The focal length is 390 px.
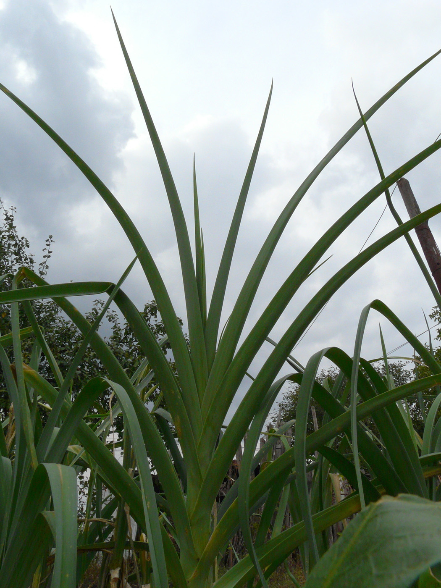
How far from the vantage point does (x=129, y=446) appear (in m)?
0.66

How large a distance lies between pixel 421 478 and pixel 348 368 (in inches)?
6.3

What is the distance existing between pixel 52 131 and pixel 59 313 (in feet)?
18.0

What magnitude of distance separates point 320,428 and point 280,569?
400 centimetres

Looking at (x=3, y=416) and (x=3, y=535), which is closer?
(x=3, y=535)

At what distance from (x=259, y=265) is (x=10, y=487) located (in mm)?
442

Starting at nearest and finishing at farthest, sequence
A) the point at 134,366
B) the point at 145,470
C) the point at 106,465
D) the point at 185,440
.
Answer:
the point at 145,470, the point at 106,465, the point at 185,440, the point at 134,366

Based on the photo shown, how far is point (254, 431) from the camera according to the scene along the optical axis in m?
0.46

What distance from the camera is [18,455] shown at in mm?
458

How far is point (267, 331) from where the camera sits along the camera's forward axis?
0.52 meters

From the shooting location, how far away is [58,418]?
1.55 feet

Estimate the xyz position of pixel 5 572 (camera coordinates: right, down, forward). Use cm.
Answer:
(-22, 28, 39)

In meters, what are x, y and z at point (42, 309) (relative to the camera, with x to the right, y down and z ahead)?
(-2.13, 0.19, 4.70)

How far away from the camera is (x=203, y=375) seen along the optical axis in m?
0.60

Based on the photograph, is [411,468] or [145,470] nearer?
[145,470]

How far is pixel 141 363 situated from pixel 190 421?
32cm

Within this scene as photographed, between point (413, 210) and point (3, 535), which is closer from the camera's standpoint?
point (3, 535)

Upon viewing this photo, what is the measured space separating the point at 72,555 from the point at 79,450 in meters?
0.39

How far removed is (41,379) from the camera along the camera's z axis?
544mm

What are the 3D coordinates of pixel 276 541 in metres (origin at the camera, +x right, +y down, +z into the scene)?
(0.07, 0.30, 0.48)

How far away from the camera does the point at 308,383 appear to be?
1.41 feet

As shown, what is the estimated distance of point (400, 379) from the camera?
973 centimetres

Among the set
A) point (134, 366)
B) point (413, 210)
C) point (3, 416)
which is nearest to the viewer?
point (413, 210)
